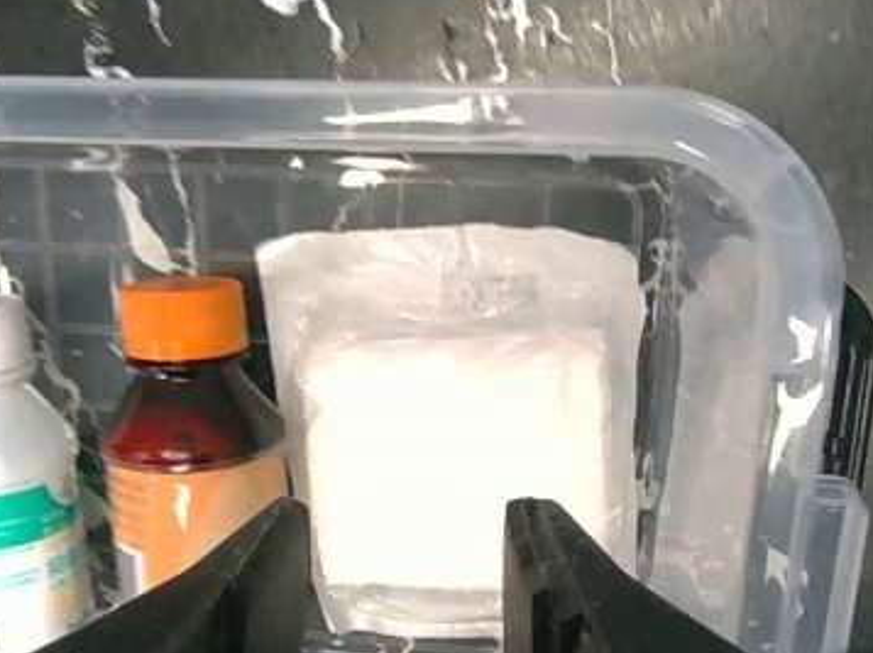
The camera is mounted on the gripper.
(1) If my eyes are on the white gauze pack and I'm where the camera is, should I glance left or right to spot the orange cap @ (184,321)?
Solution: Left.
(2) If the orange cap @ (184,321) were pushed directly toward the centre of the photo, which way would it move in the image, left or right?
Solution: Right.
